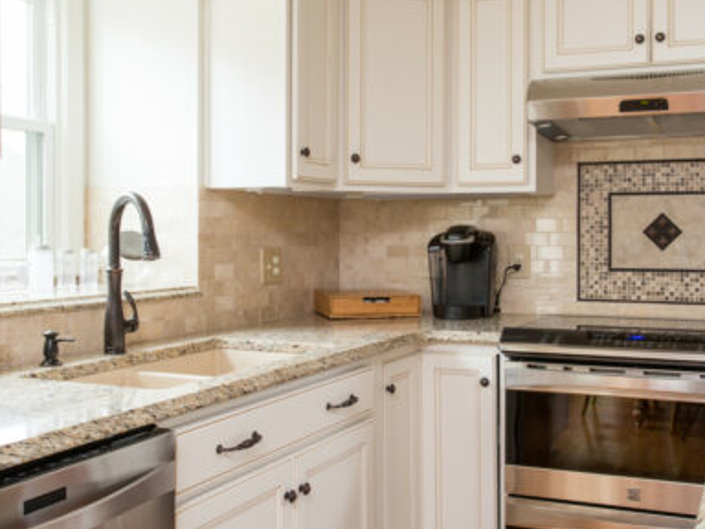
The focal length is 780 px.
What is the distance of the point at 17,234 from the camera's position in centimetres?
243

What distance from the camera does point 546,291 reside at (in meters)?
3.06

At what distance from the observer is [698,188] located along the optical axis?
9.22ft

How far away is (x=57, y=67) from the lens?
8.35 feet

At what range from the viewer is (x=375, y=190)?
9.32ft

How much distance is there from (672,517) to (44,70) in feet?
7.74

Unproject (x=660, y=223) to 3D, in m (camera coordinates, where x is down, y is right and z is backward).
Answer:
(-0.16, 1.16, -2.87)

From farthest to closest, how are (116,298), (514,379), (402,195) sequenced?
(402,195) → (514,379) → (116,298)

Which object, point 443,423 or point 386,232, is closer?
point 443,423

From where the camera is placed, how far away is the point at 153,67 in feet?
8.56

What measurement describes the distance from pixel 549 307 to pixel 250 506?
164 cm

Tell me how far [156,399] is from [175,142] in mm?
1267

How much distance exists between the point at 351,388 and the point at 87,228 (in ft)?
3.46

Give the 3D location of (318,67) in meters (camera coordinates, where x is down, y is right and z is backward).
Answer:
(-0.67, -0.11, -2.68)

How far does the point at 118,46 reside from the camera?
2.61 m

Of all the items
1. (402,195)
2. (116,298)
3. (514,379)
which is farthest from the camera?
(402,195)

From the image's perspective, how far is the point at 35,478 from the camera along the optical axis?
4.16ft

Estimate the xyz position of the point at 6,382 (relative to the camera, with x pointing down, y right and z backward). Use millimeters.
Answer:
(249, -726, -1740)

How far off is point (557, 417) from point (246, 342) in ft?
3.27

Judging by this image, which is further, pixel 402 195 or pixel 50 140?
pixel 402 195

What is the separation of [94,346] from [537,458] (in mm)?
1379

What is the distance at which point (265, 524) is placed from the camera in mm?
1878
